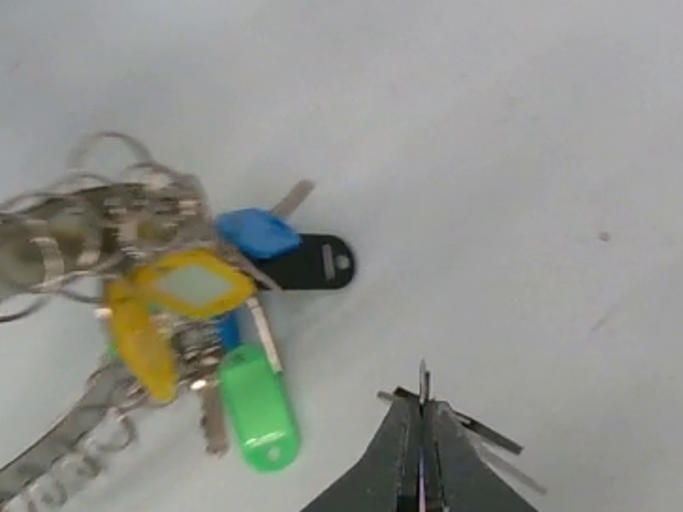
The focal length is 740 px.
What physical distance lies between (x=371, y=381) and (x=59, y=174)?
161mm

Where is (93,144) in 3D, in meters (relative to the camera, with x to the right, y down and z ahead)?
(-0.105, -0.047, 0.333)

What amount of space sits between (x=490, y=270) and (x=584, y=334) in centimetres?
4.5

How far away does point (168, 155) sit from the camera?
0.33 meters

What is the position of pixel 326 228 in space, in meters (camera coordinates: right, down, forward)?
(-0.006, -0.011, 0.307)

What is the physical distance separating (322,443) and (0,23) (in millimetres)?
241

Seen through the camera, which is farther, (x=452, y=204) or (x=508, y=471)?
(x=452, y=204)

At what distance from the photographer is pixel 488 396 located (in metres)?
0.28

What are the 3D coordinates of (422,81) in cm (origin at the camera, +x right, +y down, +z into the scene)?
(3.5, -7.4, 32.4)

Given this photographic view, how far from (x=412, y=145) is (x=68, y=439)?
0.18 m

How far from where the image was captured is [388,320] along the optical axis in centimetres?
29.0

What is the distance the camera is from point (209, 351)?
0.29 meters

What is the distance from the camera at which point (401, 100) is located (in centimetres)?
32.2

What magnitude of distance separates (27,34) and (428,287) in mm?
215

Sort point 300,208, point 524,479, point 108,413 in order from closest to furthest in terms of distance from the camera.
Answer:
1. point 524,479
2. point 108,413
3. point 300,208

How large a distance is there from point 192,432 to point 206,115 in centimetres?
13.5

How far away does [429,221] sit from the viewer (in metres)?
0.30

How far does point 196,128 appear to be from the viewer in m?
0.33

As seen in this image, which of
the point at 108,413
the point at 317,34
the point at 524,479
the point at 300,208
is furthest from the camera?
the point at 317,34

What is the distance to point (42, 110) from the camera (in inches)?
13.47

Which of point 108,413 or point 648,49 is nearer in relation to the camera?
point 108,413

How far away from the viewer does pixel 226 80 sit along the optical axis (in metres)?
0.34
